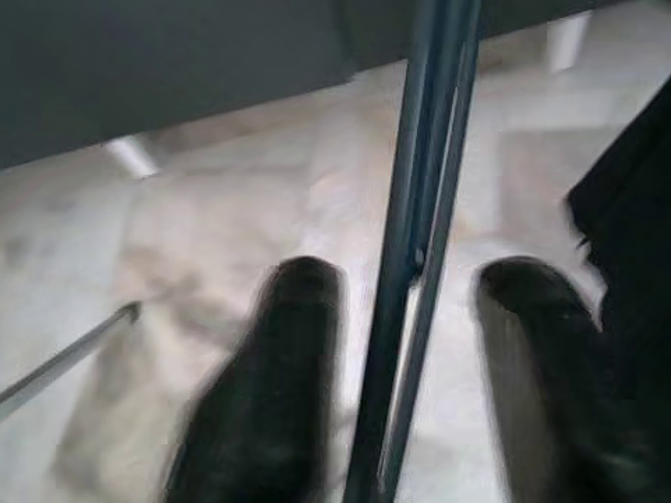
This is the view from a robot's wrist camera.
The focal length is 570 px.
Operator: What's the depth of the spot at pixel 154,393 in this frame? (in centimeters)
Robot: 88.3 centimeters
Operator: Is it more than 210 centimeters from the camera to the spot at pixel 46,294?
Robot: No
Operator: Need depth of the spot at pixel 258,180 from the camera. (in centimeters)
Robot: 97.0 centimeters
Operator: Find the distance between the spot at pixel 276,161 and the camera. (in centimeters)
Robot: 97.6 centimeters
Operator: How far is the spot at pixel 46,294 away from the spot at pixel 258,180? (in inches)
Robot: 15.6 inches
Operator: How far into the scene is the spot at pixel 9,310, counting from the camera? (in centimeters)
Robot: 97.2 centimeters
